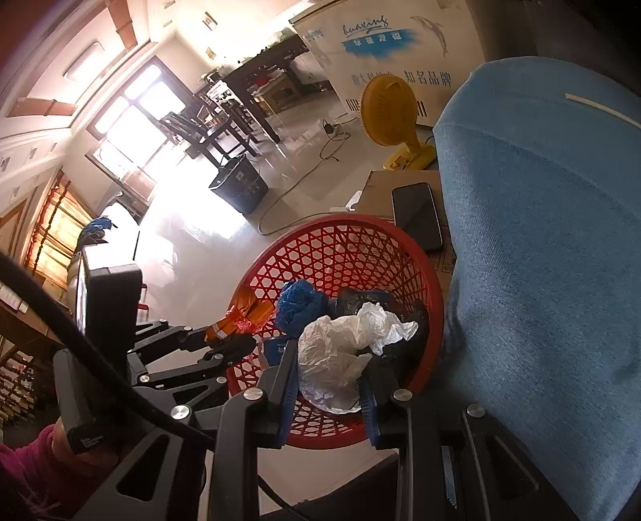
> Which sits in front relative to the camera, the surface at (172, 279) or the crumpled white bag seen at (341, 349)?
crumpled white bag seen at (341, 349)
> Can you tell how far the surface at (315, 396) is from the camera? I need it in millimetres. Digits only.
107
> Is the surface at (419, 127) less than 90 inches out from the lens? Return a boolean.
true
